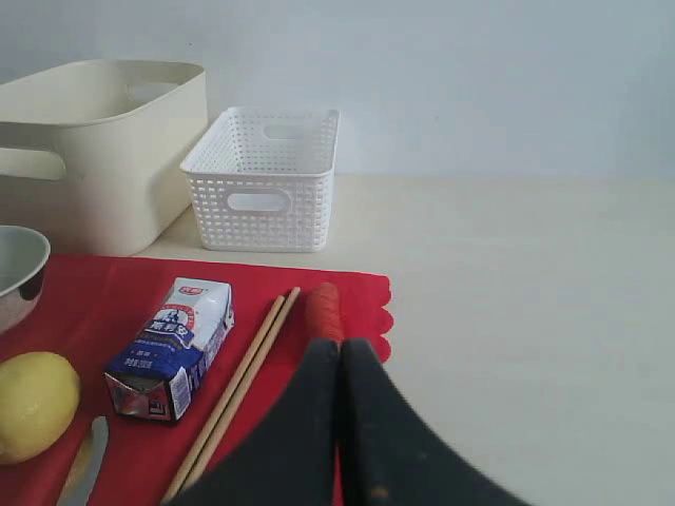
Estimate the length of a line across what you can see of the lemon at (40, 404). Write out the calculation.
True size ≈ 6.0 cm
Opposite edges: (40, 352), (40, 452)
Apparent size = 452 - 352 = 100 px
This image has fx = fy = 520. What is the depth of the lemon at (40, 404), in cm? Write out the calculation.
Distance from the camera = focal length × true size / apparent size = 520 × 6.0 / 100 = 31.2 cm
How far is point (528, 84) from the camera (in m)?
0.621
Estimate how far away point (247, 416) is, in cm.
34.6
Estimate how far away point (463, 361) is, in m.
0.398
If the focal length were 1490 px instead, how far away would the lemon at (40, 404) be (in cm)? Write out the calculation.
Distance from the camera = focal length × true size / apparent size = 1490 × 6.0 / 100 = 89.4 cm
